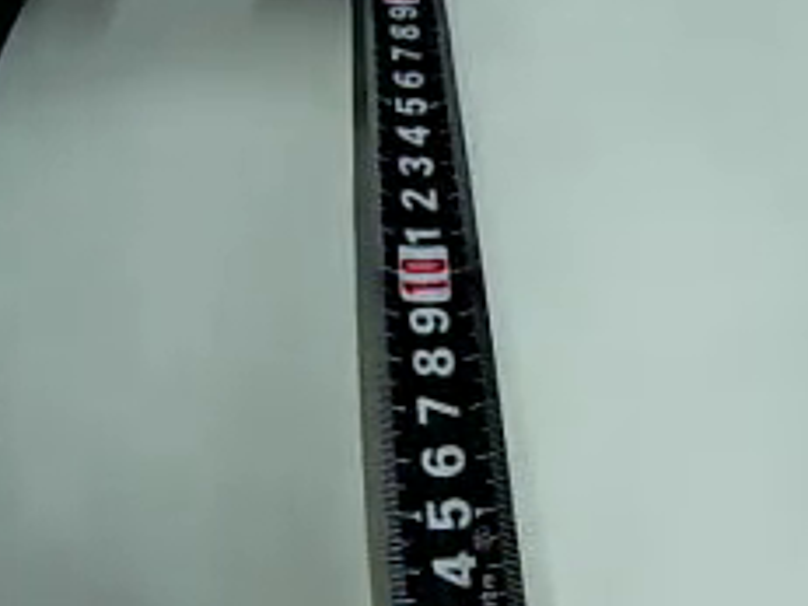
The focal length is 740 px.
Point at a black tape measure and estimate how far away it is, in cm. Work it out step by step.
Position in the image: (442, 499)
Edge pixels: (372, 395), (494, 382)
Apparent size = sqrt((494 - 372)**2 + (395 - 382)**2) = 123 px
Actual size ~ 2.1 cm
Depth = focal length * actual size / apparent size = 740 * 2.1 / 123 = 12.6 cm
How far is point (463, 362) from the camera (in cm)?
12.8
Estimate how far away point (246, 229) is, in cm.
16.4
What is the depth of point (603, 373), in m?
0.152
